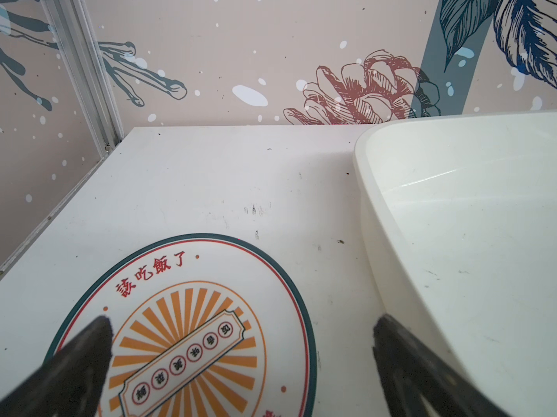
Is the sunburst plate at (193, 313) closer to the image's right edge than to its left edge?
no

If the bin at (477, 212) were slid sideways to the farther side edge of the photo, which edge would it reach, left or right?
left

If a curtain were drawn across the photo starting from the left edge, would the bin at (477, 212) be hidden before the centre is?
no

